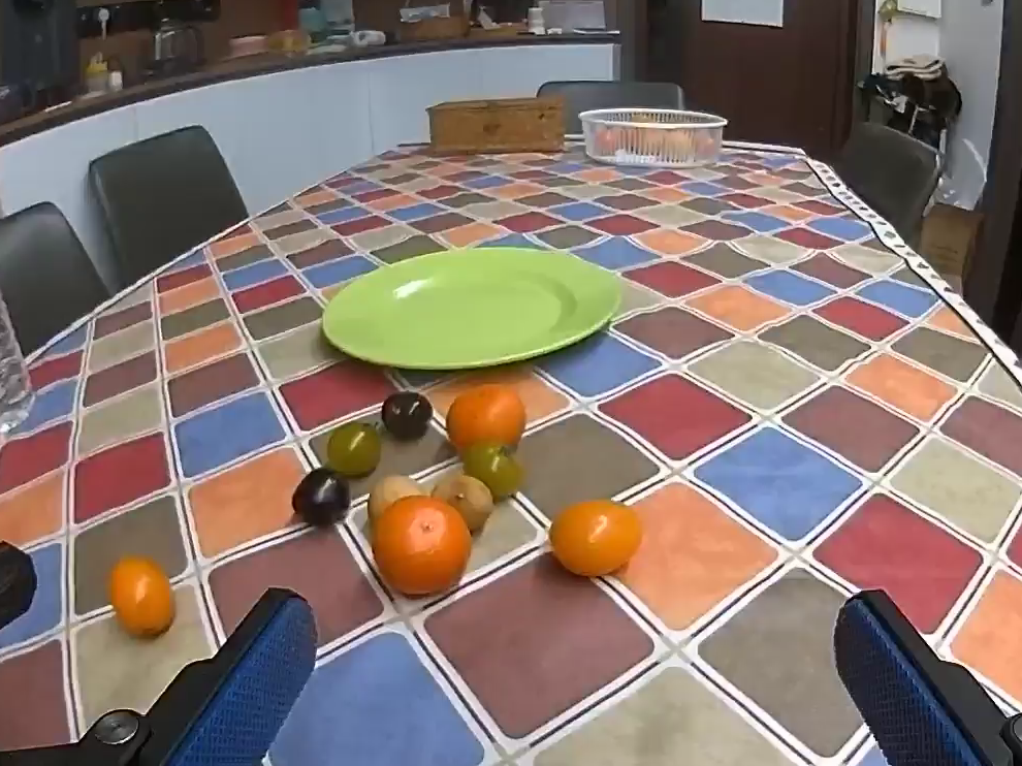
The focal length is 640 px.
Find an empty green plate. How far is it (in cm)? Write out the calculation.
Position in the image: (471, 305)
Edge pixels: (323, 315), (622, 301)
Size in pixels = sqrt((622 - 323)^2 + (315 - 301)^2) = 299 px
Actual size ≈ 21.7 cm
Depth = focal length * actual size / size in pixels = 640 * 21.7 / 299 = 46.4 cm
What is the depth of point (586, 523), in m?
0.246
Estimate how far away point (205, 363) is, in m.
0.420
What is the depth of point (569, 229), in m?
0.661
